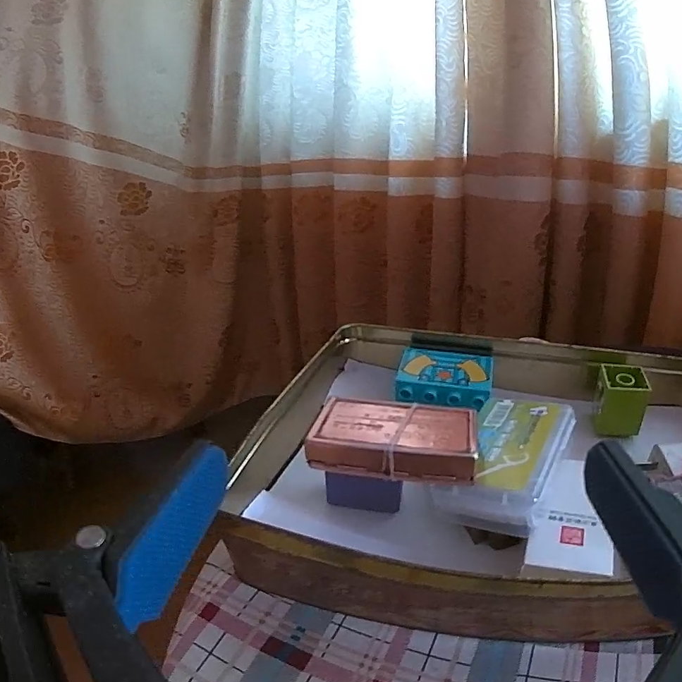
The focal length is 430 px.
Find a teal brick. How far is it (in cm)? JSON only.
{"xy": [445, 378], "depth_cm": 27.7}
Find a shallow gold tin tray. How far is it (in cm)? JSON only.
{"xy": [417, 578], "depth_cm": 13.4}
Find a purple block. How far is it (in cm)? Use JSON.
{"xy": [363, 490], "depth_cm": 20.3}
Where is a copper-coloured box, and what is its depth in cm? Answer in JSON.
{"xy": [391, 448], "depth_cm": 16.9}
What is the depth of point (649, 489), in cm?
7.6
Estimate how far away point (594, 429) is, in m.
0.270
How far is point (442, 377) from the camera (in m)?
0.279
